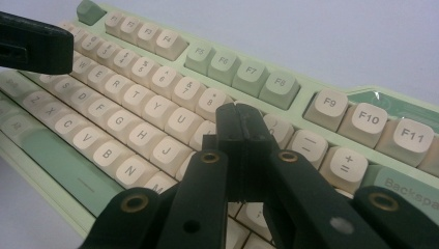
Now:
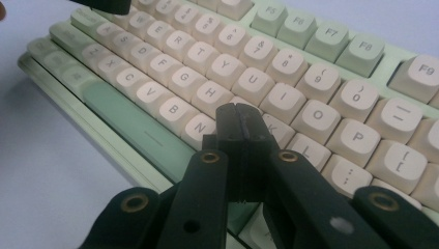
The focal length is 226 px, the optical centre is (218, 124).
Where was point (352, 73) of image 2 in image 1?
[273, 106]
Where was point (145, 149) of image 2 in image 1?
[78, 197]
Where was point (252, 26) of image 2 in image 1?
[185, 66]
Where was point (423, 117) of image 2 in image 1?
[331, 146]
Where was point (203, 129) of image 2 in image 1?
[134, 171]
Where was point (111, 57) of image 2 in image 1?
[52, 104]
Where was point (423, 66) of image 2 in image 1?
[327, 99]
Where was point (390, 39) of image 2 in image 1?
[321, 65]
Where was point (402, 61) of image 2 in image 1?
[315, 92]
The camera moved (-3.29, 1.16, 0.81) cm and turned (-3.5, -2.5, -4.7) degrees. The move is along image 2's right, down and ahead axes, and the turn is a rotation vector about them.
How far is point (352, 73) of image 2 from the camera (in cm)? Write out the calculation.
In image 1: (273, 106)
Lens distortion: small
With the camera's turn undone = (273, 106) rotated by (3.5, 2.5, 4.7) degrees = (286, 97)
Shift in x = 286 - 352 = -66 px
Pixels from centre = 286 - 218 = 68 px
Depth = (focal length * move right - pixels from centre * move ahead) / shift = (226 * (-3.29) - 68 * 0.81) / (-66) = (-743.54 - 55.08) / (-66) = -798.62 / (-66) = 12.1 cm
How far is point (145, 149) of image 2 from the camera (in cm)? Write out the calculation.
In image 1: (78, 197)
Lens distortion: small
With the camera's turn undone = (78, 197) rotated by (3.5, 2.5, 4.7) degrees = (89, 170)
Shift in x = 89 - 145 = -56 px
Pixels from centre = 89 - 218 = -129 px
Depth = (focal length * move right - pixels from centre * move ahead) / shift = (226 * (-3.29) - (-129) * 0.81) / (-56) = (-743.54 - (-104.49)) / (-56) = -639.05 / (-56) = 11.4 cm
